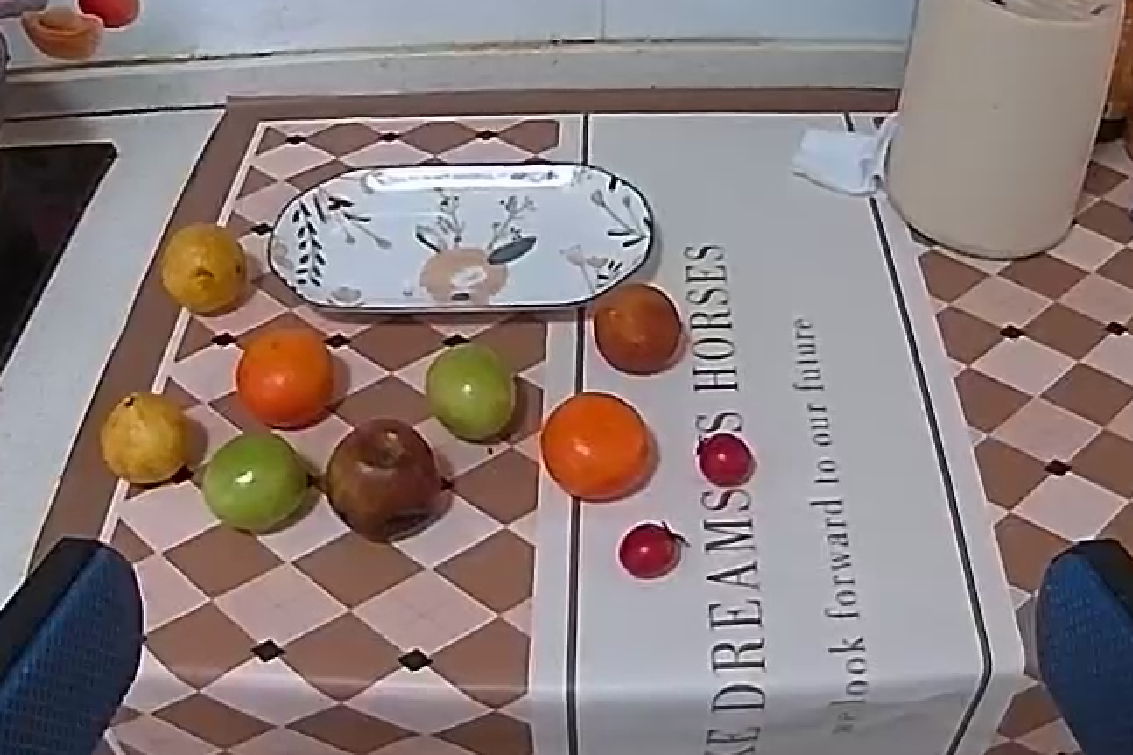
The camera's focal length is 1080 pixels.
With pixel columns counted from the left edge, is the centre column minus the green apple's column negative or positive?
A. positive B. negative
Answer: A
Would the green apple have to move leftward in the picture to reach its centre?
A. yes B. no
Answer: B
